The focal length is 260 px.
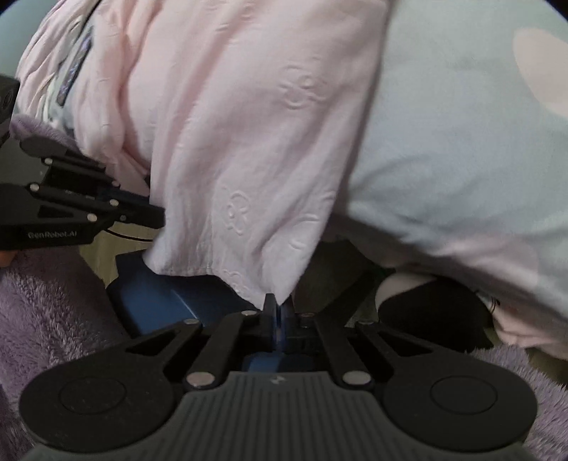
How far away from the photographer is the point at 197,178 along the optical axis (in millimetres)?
165

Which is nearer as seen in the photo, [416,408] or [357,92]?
[416,408]

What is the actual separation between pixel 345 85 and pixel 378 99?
0.018m

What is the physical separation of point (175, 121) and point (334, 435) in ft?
0.603

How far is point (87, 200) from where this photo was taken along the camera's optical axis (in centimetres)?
15.3

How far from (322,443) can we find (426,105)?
133 millimetres

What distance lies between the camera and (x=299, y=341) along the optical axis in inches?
3.60

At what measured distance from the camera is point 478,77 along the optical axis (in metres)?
0.083

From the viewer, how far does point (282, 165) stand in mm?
140

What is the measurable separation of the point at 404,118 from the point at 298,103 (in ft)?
0.176

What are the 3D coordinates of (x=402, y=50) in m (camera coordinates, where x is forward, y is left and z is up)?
(0.100, -0.063, 0.097)

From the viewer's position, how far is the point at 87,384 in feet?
0.146

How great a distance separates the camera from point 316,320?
9.6cm

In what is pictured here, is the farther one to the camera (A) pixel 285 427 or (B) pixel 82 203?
(B) pixel 82 203

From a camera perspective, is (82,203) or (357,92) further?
(82,203)

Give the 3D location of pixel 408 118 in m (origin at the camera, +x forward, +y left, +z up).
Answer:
(0.108, -0.062, 0.058)

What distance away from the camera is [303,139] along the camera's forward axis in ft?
0.429

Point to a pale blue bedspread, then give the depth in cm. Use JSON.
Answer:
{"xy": [462, 149], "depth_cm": 9.6}
